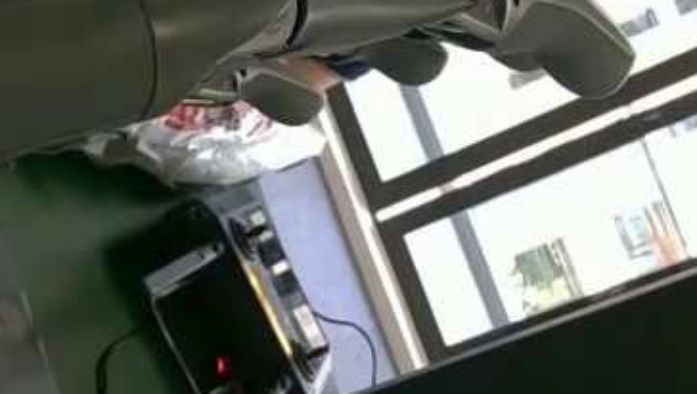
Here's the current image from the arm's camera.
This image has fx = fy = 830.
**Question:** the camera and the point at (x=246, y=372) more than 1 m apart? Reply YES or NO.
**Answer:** NO

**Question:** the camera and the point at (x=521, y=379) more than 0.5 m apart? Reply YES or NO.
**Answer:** NO

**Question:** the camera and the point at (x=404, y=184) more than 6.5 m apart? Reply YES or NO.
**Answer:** NO

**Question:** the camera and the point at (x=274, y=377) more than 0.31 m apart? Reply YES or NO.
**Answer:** YES

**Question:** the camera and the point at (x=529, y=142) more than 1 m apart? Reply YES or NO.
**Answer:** YES

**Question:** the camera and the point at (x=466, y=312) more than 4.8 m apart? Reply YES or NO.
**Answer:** NO

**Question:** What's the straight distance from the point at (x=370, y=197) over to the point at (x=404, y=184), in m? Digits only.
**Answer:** 0.18

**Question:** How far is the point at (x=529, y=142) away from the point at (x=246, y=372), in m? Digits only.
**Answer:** 3.06

